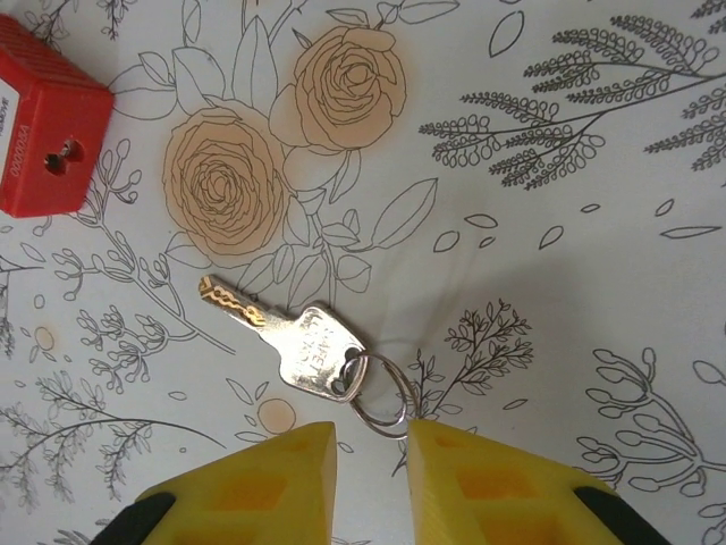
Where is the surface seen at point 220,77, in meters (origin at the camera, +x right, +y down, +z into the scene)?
(-0.036, -0.048, 0.108)

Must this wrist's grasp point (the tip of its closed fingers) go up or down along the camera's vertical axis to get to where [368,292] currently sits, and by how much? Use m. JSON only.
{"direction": "up", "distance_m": 0.031}

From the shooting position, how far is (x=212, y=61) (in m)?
0.108

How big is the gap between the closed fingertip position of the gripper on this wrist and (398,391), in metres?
0.019

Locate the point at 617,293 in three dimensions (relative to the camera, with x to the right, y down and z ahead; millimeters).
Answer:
(50, 4, 88)

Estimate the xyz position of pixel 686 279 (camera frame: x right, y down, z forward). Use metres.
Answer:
(0.061, 0.001, 0.083)

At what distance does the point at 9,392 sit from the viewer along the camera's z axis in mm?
169

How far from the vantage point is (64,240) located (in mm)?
140

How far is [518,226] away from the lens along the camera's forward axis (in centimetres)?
9.2

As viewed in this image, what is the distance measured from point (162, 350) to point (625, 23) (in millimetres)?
141

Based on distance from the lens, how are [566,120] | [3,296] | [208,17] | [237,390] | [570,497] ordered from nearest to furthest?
[570,497] < [566,120] < [208,17] < [237,390] < [3,296]

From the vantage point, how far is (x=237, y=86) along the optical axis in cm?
10.7

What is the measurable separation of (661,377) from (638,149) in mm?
46

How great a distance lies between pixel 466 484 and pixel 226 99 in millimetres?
99

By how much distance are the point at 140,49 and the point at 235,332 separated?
0.258 ft

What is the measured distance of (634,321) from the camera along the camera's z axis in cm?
8.8

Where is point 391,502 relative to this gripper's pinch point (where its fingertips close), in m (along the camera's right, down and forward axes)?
(0.006, 0.027, 0.026)

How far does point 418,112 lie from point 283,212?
0.133 ft

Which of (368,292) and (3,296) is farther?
(3,296)

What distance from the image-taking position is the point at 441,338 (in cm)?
10.3

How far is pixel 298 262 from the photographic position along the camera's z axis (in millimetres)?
112

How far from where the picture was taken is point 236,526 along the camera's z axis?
0.190 ft

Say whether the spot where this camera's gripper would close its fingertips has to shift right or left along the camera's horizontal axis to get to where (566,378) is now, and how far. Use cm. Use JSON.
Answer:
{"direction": "right", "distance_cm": 4.2}

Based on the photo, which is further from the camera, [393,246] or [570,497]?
[393,246]

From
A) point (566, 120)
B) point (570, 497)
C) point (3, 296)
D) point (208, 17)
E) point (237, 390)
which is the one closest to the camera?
point (570, 497)

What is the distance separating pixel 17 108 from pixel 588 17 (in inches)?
5.00

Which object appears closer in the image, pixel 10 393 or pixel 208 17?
pixel 208 17
